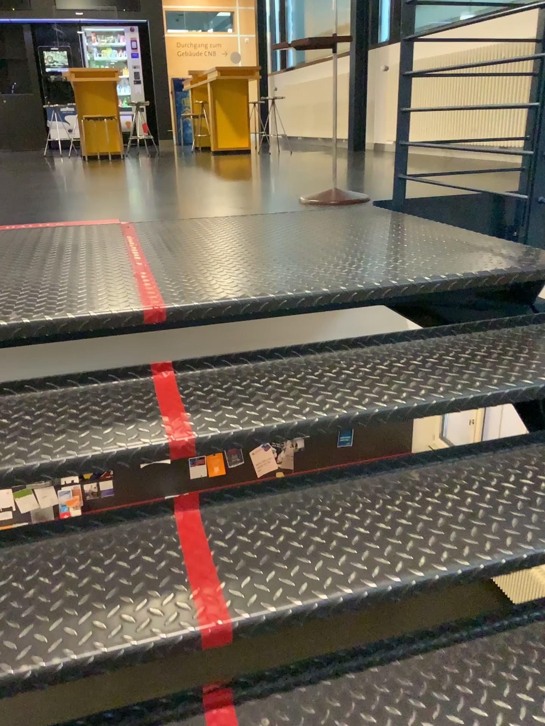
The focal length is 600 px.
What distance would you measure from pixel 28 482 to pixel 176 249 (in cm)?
100

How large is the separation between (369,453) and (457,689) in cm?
46

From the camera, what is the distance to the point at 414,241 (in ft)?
6.28

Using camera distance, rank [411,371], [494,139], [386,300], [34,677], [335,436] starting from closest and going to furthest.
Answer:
[34,677] → [335,436] → [411,371] → [386,300] → [494,139]

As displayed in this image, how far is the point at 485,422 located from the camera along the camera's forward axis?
136cm

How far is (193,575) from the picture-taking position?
3.36 feet

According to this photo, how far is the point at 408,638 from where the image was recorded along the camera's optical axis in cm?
108

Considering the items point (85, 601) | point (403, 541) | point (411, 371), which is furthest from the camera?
point (411, 371)

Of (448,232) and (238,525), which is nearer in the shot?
(238,525)

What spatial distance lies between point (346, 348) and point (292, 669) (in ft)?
2.52

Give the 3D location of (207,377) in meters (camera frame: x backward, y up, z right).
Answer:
(-1.38, -0.05, -0.15)

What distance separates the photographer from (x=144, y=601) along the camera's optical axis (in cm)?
98

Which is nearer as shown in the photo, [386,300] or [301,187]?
[386,300]

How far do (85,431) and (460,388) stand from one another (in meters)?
0.79

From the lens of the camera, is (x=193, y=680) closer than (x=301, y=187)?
Yes

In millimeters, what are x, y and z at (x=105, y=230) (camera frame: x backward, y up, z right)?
(-2193, 456, -604)

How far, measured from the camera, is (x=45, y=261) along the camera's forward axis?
1.77m

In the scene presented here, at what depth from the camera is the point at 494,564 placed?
41.8 inches

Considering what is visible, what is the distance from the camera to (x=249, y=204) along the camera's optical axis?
9.09 ft

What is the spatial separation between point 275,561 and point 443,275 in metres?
0.87

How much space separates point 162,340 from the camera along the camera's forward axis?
2408 millimetres

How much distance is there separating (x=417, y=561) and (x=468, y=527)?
14 cm

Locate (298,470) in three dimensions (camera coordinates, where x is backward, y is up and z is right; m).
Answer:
(-1.27, -0.24, 0.06)
